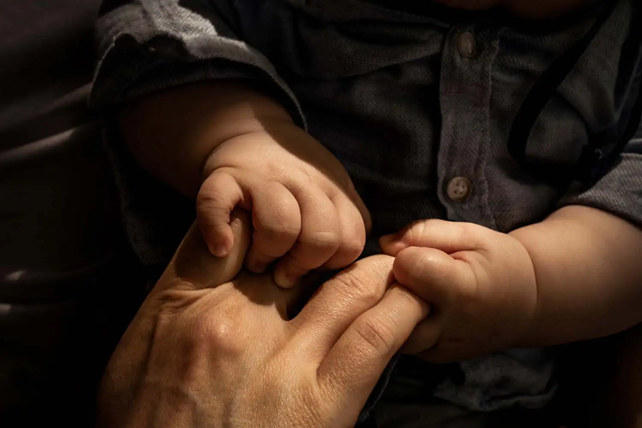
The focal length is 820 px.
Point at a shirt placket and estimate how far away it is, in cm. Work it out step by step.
Position in the image: (466, 124)
Endpoints: (464, 221), (470, 26)
Size in pixels = √((470 - 464)² + (221 - 26)²) = 195 px
True size ≈ 7.3 cm
Depth = focal length · true size / size in pixels = 820 · 7.3 / 195 = 30.7 cm
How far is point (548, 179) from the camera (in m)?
0.332
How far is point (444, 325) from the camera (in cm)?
28.1
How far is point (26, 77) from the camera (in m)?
0.315
